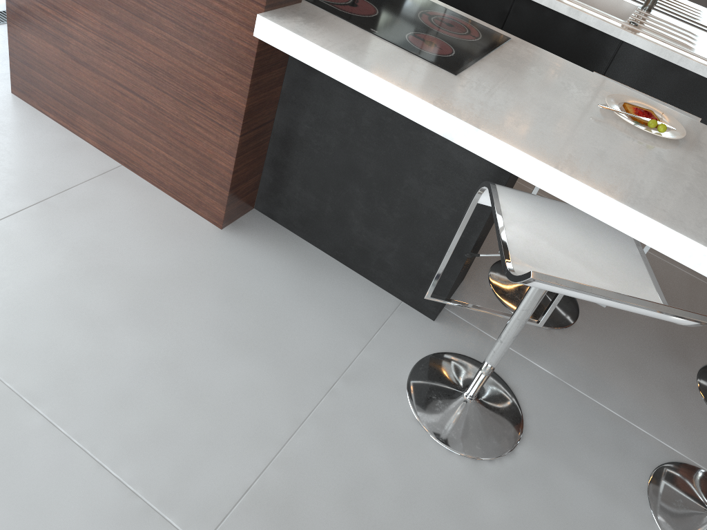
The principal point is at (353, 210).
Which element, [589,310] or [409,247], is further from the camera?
[589,310]

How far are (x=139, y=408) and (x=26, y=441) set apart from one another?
240 millimetres

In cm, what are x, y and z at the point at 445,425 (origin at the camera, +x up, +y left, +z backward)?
(-58, -25, -165)

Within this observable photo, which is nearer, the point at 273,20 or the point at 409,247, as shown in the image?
the point at 273,20

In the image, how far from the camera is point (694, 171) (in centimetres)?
156

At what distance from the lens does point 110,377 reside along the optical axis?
1.50m

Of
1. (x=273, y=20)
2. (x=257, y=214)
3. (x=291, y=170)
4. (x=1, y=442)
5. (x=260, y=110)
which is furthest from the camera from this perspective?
(x=257, y=214)

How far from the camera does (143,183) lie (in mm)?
2112

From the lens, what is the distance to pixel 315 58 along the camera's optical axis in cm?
154

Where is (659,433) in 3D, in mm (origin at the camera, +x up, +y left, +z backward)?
(-682, -934, -1863)

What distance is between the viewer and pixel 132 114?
2.02 m

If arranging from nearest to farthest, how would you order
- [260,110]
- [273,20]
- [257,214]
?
[273,20] → [260,110] → [257,214]

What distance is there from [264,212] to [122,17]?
77cm

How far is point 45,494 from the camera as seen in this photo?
1256 mm

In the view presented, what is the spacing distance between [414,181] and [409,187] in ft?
0.09

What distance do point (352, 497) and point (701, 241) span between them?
3.17 feet

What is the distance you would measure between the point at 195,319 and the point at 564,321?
1.26 m

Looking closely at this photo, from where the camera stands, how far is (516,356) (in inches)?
76.9

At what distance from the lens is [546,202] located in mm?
1464

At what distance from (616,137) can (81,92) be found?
5.64 feet

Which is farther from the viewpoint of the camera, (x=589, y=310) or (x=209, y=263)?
(x=589, y=310)

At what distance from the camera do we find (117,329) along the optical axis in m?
1.62

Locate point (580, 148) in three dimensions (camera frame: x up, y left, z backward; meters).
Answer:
(0.15, -0.55, -1.47)
